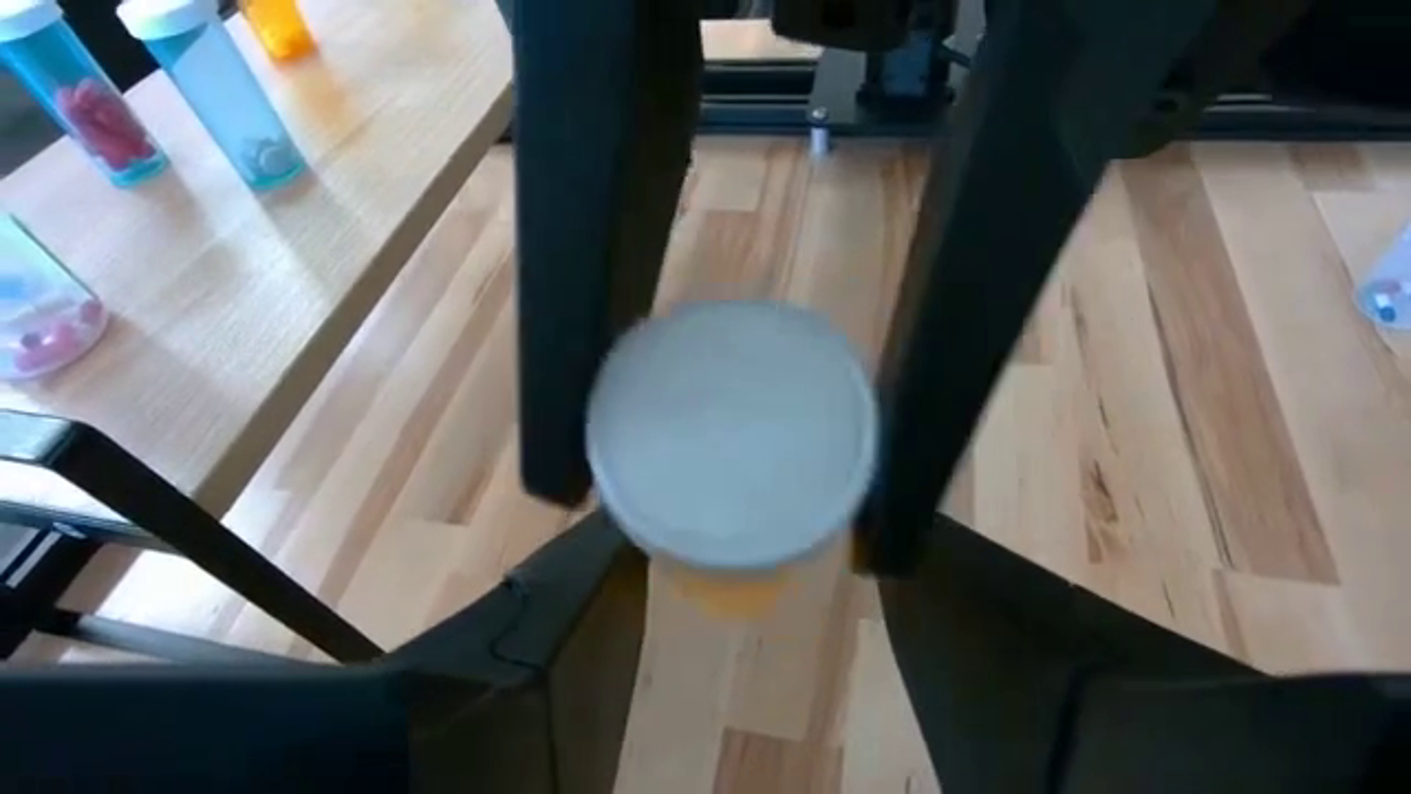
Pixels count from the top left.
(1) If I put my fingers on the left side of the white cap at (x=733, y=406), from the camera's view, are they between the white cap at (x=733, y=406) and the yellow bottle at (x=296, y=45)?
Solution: Yes.
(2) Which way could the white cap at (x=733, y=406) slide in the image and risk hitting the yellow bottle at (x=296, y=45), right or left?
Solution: Left.
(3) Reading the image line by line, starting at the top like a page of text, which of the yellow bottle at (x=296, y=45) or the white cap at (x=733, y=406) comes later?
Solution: The white cap.
